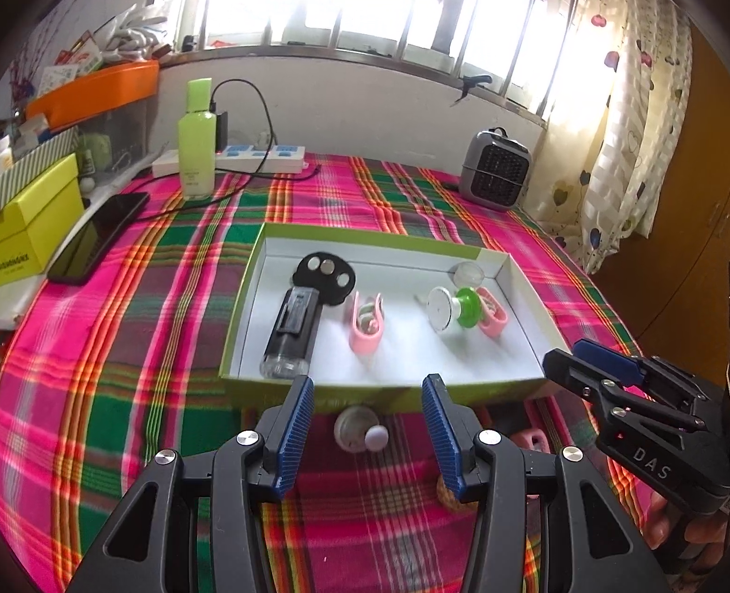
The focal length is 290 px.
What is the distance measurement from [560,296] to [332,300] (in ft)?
0.962

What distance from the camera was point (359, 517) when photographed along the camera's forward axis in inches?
4.58

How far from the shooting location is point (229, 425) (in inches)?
5.45

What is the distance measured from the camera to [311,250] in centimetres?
24.7

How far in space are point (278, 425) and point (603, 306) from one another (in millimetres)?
458

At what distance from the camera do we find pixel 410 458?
5.76 inches

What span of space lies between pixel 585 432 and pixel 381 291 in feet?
0.723

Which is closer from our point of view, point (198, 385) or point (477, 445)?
point (477, 445)

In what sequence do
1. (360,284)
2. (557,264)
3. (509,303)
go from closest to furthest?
(360,284) → (509,303) → (557,264)

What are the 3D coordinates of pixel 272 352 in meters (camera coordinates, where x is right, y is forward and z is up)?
(-0.052, 0.155, -0.031)

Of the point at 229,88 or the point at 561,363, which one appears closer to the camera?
the point at 561,363

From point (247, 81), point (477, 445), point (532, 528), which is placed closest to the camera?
point (477, 445)

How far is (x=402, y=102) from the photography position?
20.48 inches

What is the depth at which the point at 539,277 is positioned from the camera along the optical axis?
1.083ft

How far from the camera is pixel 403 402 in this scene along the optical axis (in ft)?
0.502

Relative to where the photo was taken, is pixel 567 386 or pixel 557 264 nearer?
pixel 567 386

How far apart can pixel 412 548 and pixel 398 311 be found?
0.559 feet

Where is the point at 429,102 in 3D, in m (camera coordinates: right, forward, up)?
(0.141, 0.526, 0.431)

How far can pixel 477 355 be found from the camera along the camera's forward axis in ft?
0.691

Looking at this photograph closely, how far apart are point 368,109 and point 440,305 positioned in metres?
0.514

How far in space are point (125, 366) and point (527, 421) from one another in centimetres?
28.8

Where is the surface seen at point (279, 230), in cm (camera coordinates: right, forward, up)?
(-7.2, 23.1, 5.6)

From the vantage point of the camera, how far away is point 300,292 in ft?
0.634
